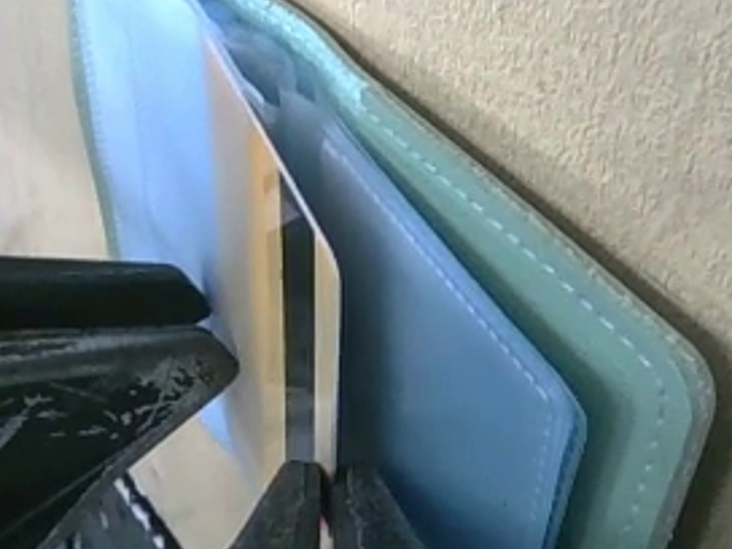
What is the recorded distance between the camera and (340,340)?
14.5 cm

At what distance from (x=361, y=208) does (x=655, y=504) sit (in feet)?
0.17

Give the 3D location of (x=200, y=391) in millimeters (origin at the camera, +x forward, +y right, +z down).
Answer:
(181, -29, 20)

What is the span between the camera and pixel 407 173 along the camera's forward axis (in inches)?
4.81

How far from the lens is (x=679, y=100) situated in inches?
3.66

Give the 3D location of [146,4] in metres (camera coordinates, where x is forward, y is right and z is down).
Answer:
(0.167, -0.034, -0.042)

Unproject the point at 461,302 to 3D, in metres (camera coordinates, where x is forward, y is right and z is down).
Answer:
(0.113, 0.010, 0.003)

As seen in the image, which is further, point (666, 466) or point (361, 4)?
point (361, 4)

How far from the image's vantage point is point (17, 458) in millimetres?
170

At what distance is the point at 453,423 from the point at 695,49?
0.167 feet

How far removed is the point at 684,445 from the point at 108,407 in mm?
107

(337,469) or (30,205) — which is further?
(30,205)

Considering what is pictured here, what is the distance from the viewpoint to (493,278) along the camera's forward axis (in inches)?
4.43

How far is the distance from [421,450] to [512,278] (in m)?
0.03

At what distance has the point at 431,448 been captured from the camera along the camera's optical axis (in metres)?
0.13

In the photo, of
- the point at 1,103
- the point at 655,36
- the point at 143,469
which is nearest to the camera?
the point at 655,36

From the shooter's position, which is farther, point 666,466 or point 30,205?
point 30,205

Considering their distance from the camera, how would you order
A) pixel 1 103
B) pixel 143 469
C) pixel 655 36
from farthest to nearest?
pixel 1 103 → pixel 143 469 → pixel 655 36

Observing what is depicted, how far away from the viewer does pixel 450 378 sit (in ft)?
0.39

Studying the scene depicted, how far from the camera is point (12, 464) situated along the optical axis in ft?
0.56

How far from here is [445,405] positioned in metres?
0.12

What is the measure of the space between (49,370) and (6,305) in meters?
0.02

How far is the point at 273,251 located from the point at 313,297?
0.01 meters
